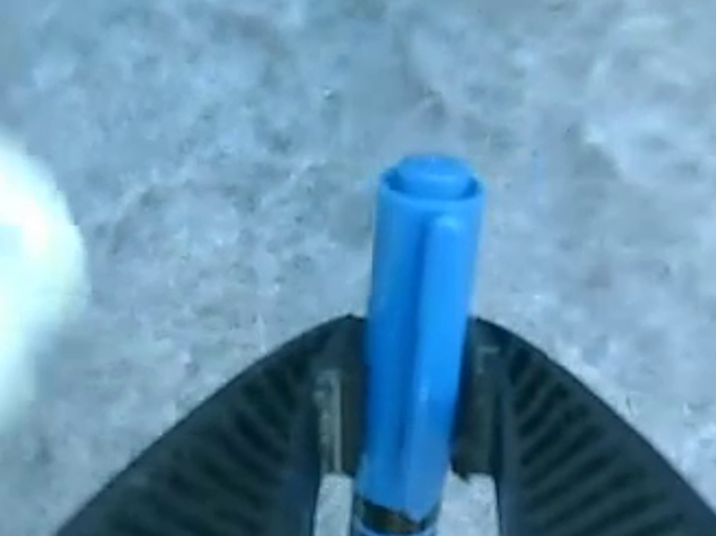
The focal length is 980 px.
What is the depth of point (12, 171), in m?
0.17
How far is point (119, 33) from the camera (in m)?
0.16
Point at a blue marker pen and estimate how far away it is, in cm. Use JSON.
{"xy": [430, 193], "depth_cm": 11.2}
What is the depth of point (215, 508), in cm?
9.2
